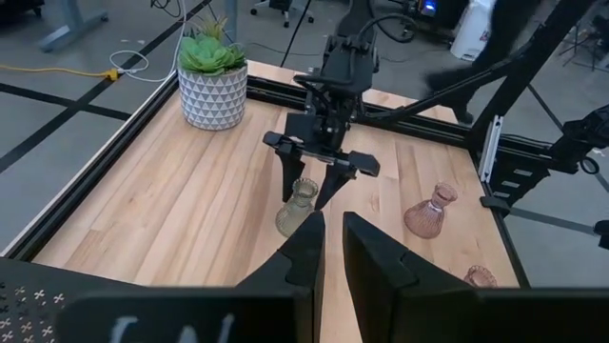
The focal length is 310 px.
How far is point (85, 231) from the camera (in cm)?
43.9
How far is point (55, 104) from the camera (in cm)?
182.5
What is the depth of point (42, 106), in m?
1.798
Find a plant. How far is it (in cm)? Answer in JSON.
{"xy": [210, 58], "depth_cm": 54.3}
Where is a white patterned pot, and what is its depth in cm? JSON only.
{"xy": [212, 95], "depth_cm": 57.7}
